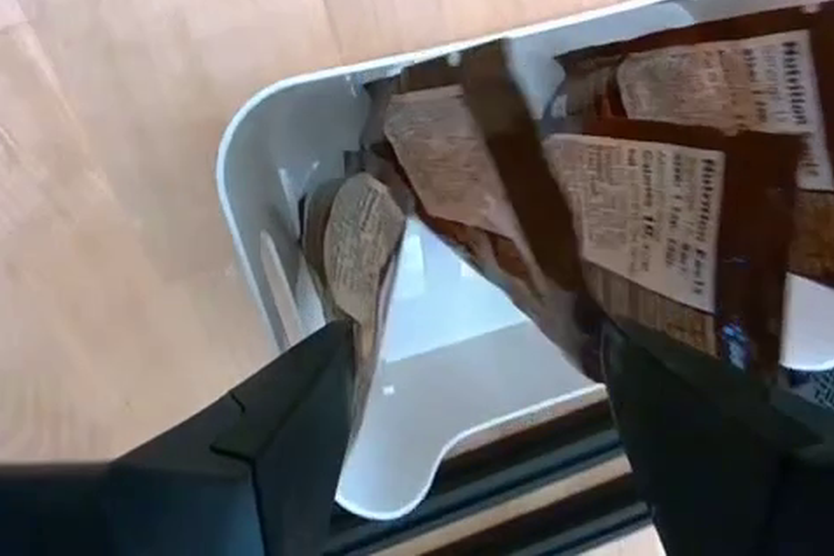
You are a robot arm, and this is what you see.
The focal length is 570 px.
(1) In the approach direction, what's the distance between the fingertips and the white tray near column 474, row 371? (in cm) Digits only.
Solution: 10.2
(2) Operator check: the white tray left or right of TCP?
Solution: right
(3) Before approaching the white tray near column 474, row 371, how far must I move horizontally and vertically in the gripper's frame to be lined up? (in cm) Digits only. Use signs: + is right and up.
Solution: 1.3, -7.4
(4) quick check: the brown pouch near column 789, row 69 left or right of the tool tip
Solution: right
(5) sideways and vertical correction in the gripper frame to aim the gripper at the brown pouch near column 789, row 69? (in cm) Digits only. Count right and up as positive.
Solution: 7.2, 4.8
